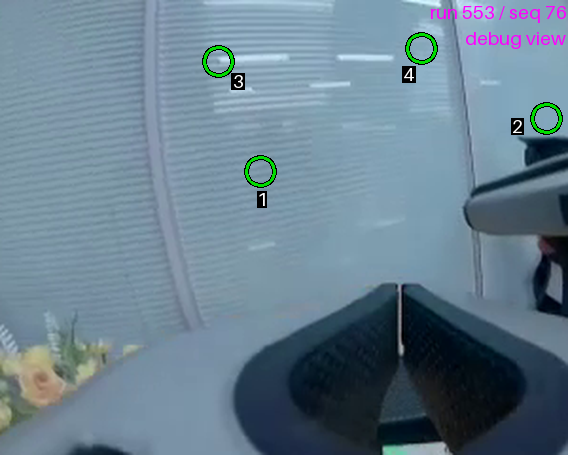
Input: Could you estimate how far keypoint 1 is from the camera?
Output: 34.5 inches
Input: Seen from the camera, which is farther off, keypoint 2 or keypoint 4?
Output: keypoint 2
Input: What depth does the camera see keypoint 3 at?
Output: 30.7 inches
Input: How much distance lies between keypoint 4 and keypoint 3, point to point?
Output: 27.6 inches
